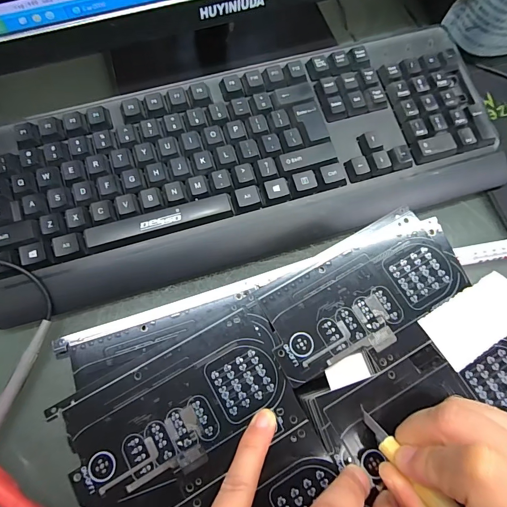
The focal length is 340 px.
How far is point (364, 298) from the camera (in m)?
0.20
